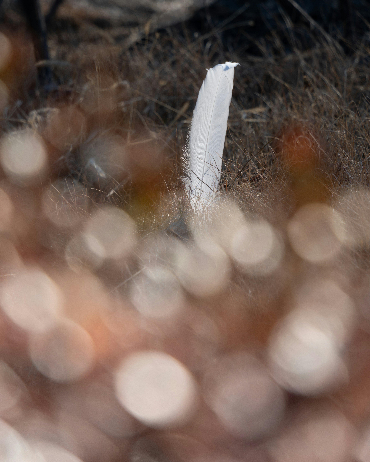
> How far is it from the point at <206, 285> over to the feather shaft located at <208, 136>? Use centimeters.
24.4
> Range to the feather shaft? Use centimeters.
61.6
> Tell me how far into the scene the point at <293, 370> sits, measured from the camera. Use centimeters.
36.2
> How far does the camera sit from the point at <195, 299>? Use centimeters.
42.1
